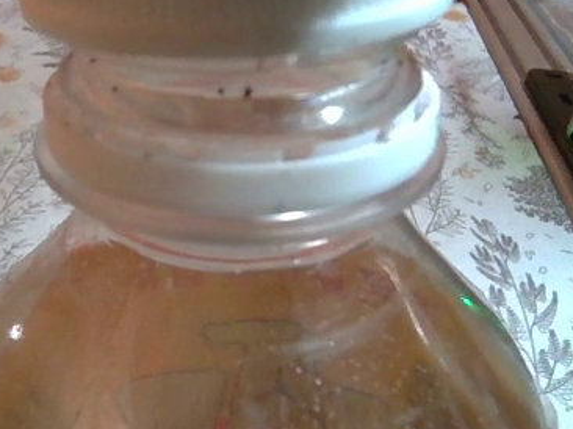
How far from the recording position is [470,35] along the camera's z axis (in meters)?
0.517

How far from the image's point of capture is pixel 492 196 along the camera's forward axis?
1.120 feet

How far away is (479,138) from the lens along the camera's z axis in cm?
38.7

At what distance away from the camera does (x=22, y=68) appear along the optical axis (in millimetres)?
382

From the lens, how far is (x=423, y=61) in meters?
0.464

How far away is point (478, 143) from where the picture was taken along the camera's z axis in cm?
38.2

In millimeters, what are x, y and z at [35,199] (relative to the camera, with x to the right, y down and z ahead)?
(-122, -7, 286)

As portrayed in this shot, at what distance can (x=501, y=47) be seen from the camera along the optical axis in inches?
19.68

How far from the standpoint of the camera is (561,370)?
255 mm

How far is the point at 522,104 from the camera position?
0.429m
